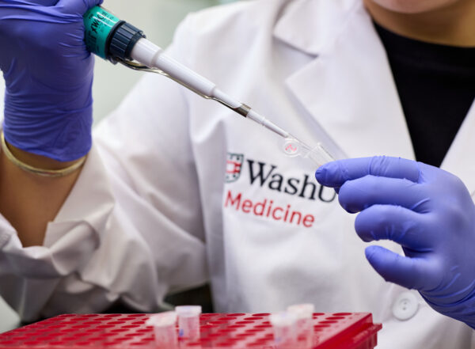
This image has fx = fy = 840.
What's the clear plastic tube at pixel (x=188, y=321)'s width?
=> It measures about 11mm.
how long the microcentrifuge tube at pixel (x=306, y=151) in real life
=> It comes to about 36mm.
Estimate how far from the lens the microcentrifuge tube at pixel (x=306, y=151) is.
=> About 550mm.
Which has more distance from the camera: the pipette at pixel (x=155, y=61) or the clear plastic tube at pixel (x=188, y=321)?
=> The more distant is the pipette.
